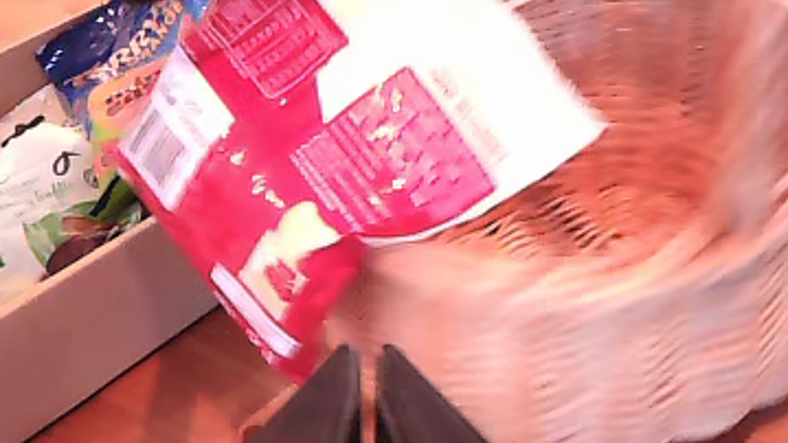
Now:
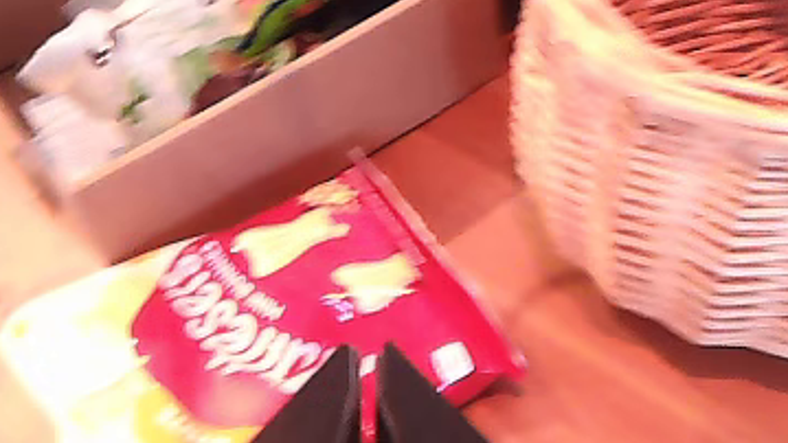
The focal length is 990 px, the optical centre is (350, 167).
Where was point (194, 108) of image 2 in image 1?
[45, 273]
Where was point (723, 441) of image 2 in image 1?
out of view
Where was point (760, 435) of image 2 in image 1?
out of view
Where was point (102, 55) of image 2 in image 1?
out of view
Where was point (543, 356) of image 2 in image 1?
out of view
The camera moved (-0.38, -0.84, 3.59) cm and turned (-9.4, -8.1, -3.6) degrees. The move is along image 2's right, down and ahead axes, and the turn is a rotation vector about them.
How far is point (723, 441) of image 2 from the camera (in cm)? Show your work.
Match in image 1: out of view, so can't triangulate
Depth by eye ≈ 31.8 cm
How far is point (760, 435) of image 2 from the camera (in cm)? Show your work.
Match in image 1: out of view, so can't triangulate
Depth by eye ≈ 31.7 cm
